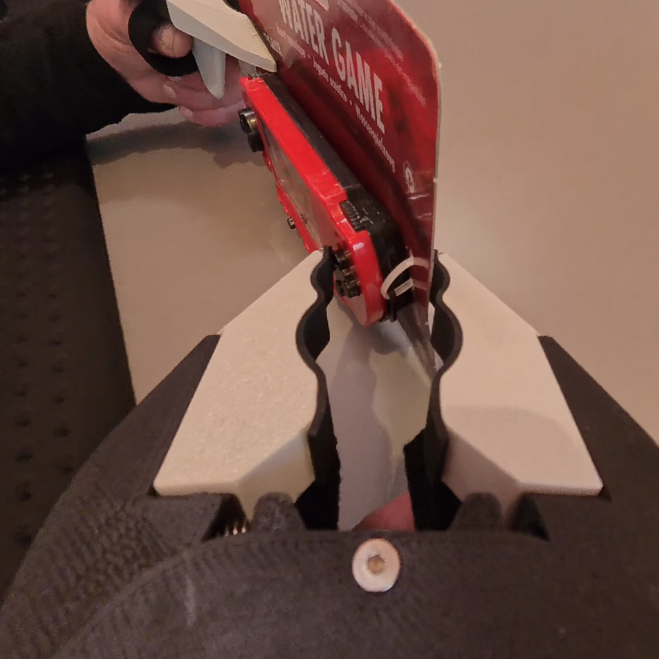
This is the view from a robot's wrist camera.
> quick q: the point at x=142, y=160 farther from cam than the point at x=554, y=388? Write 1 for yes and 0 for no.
1
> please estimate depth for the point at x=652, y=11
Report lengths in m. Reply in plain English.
The image puts the point at x=652, y=11 at a depth of 0.226 m.
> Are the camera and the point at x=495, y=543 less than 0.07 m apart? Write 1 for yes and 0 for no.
1
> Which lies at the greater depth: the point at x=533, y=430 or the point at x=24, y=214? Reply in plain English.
Of the two, the point at x=533, y=430 and the point at x=24, y=214, the farther is the point at x=24, y=214.
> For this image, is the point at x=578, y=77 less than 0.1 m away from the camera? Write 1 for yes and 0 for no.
0
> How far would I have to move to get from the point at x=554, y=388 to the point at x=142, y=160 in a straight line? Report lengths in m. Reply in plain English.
A straight line from the point at x=554, y=388 to the point at x=142, y=160 would be 0.412 m long.
